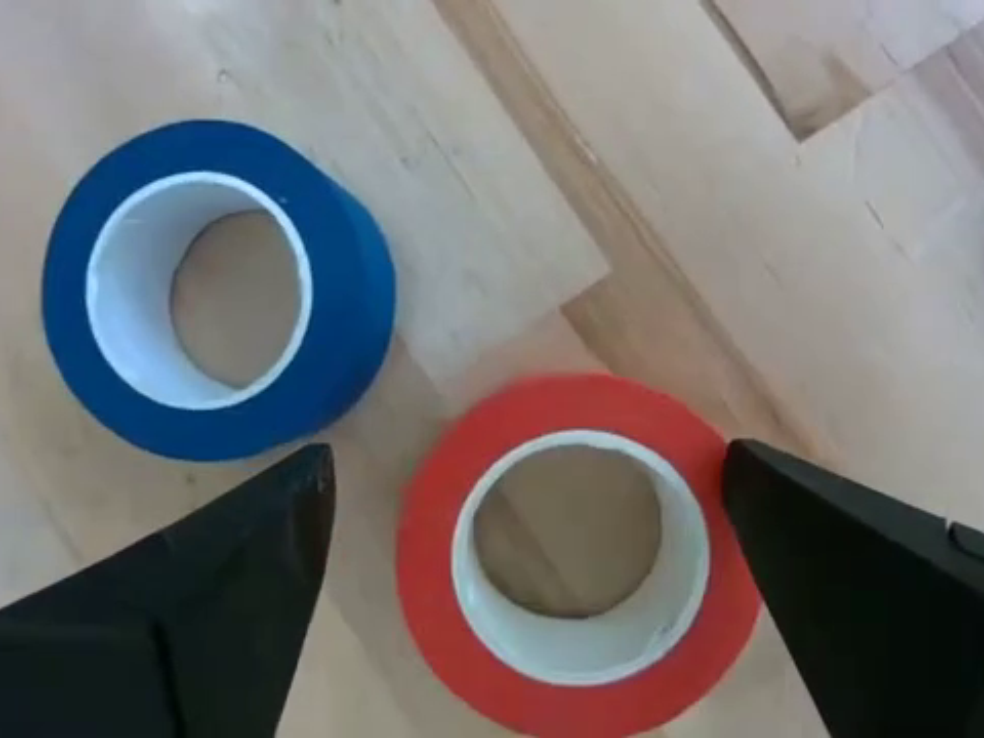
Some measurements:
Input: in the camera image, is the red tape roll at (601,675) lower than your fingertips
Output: yes
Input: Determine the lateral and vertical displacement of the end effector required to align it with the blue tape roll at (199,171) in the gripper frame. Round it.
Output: 6 centimeters left, 5 centimeters up
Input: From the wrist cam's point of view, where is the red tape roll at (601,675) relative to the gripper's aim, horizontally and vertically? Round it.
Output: 1 centimeter right, 3 centimeters down
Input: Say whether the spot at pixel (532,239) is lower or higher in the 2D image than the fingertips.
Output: higher
